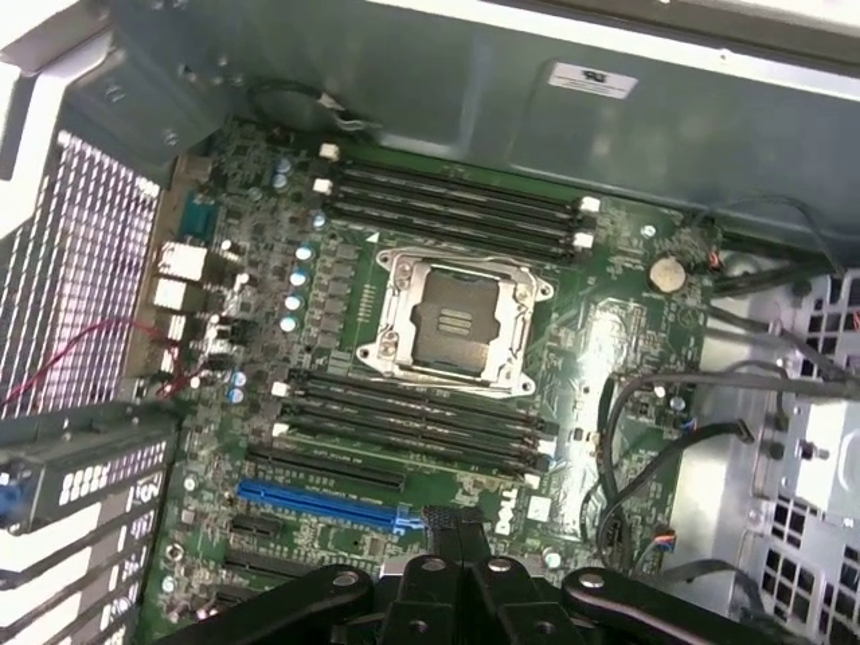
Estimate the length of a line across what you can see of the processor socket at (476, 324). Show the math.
Real size ≈ 8.5 cm
Endpoints: (383, 307), (529, 334)
Size in the image = √((529 − 383)² + (334 − 307)²) = 148 px
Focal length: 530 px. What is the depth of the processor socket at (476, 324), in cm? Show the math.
Depth = focal length × real size ÷ size in the image = 530 × 8.5 ÷ 148 = 30.4 cm
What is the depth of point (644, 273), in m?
0.310
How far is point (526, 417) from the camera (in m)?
0.303
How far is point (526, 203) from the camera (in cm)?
30.8
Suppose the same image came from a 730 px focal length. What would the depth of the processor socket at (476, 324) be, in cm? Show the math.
Depth = focal length × real size ÷ size in the image = 730 × 8.5 ÷ 148 = 41.9 cm
